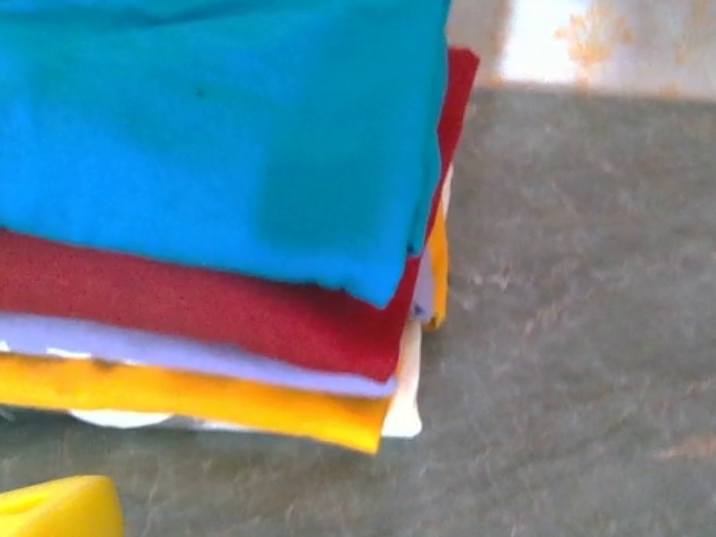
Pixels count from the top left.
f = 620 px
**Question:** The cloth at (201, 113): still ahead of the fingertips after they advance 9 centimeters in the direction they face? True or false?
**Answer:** true

